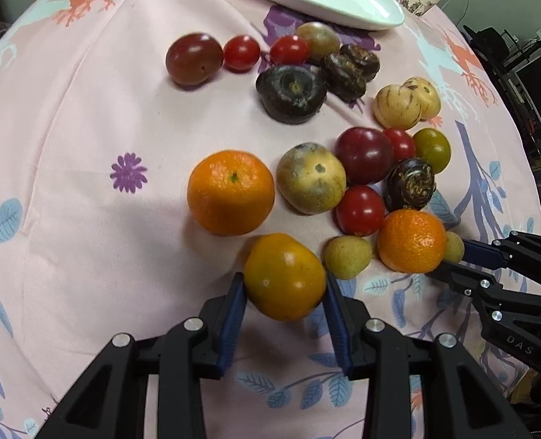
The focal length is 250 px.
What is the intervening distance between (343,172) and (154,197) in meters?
0.110

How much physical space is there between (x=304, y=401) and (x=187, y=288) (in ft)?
0.320

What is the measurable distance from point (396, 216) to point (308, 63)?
15.0 centimetres

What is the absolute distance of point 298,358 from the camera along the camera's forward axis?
12.6 cm

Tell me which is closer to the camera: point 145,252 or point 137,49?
point 145,252

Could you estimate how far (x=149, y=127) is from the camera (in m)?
0.140

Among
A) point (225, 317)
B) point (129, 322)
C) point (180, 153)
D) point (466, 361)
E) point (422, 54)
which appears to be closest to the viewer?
point (466, 361)

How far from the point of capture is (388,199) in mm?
160

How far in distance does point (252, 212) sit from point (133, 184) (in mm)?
75

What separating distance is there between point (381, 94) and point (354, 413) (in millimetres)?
241

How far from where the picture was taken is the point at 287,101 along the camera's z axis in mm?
149

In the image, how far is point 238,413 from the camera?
110 millimetres

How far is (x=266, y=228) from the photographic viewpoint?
144mm

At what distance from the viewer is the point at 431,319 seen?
155 mm

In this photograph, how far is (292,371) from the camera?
0.123m

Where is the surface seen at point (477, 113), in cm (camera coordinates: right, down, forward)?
(30.9, -16.1, 24.8)

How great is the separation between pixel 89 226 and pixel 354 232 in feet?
0.518

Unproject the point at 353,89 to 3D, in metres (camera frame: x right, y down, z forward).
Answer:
(0.062, -0.100, 0.162)

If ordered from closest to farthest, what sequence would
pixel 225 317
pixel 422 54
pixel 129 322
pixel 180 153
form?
pixel 225 317, pixel 129 322, pixel 180 153, pixel 422 54

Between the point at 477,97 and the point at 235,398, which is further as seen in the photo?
the point at 477,97

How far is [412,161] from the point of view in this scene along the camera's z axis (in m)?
0.146

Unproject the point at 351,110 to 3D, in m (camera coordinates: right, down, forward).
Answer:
(0.063, -0.087, 0.176)

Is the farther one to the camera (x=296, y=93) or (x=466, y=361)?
(x=296, y=93)
